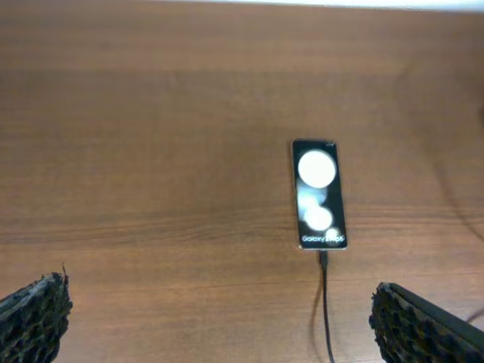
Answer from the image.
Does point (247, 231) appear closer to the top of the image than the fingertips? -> yes
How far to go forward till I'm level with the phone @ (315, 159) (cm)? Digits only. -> 39.0
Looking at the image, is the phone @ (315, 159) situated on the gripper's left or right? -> right
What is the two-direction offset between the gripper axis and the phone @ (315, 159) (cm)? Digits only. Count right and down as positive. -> [13.2, 11.5]
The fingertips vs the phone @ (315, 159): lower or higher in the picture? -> lower
